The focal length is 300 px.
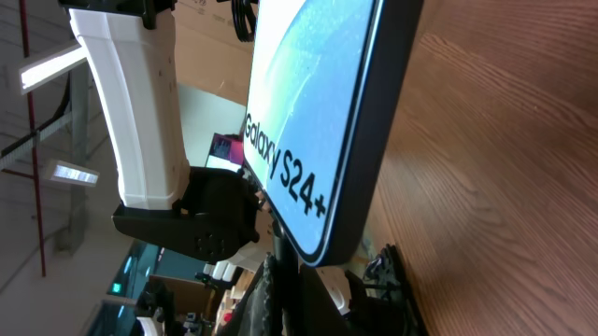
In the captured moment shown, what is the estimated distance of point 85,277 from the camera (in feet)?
12.17

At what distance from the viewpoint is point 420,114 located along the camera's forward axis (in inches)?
26.60

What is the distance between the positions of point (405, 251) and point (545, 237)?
25.3 centimetres

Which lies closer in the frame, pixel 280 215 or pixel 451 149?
pixel 280 215

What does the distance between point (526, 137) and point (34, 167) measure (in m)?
4.29

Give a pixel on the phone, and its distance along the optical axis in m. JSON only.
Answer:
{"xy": [318, 122], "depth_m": 0.059}

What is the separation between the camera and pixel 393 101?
48 mm

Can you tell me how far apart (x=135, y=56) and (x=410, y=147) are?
1.926ft

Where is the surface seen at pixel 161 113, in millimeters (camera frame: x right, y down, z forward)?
(-114, -45, 254)

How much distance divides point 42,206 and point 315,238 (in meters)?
4.54

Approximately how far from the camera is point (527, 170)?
0.40 m

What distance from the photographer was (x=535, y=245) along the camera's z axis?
0.36 m

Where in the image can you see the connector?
[278, 245]

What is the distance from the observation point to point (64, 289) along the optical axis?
11.652ft

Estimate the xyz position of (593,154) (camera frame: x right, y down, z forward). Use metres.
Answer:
(0.334, -0.014, 0.337)

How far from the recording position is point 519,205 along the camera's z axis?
0.40 m

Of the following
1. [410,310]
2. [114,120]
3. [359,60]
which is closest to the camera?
[359,60]

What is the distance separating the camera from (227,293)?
2.05 meters

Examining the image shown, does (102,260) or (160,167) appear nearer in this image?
(160,167)
